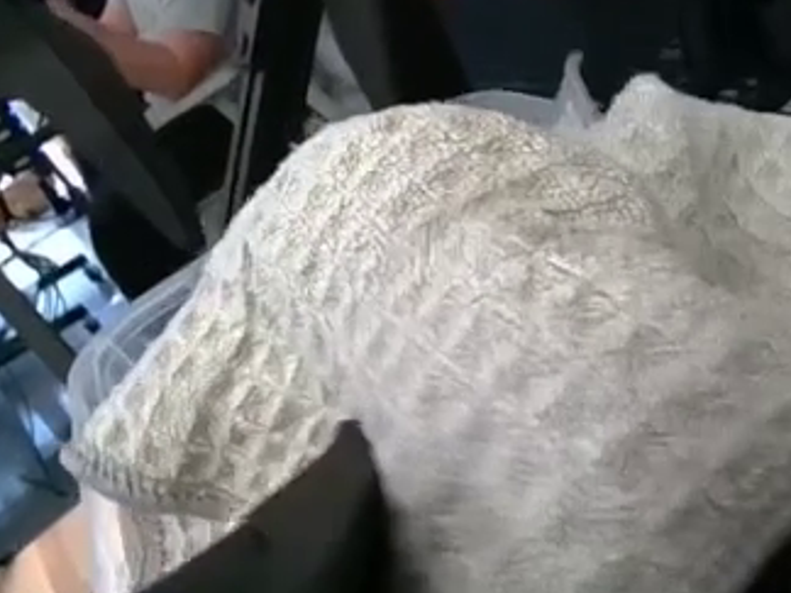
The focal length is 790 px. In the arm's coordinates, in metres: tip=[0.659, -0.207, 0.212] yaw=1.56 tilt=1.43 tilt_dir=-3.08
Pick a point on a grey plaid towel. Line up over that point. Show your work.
Grey plaid towel: pixel (572, 342)
Going straight down, the gripper lands at: (505, 463)
Gap right in the picture ≈ 0.017 m
Gap up in the picture ≈ -0.017 m, ignoring height (the point only appears above the landing spot because of the viewpoint)
Picture right, in the arm's axes = (cos(yaw), sin(yaw)) = (cos(1.56), sin(1.56)) = (0.011, 1.000)
Picture up, in the arm's axes = (-sin(yaw), cos(yaw)) = (-1.000, 0.011)
Move = gap right × picture right + gap up × picture up = 0.017 × (0.011, 1.000) + (-0.017) × (-1.000, 0.011) = (0.017, 0.017) m
New position = tip + move = (0.659, -0.207) + (0.017, 0.017) = (0.676, -0.190) m
Length of the move = √(0.017² + 0.017²) = 0.024 m
Lined up already (within 0.02 m)? 0.024 ≥ 0.02, so no
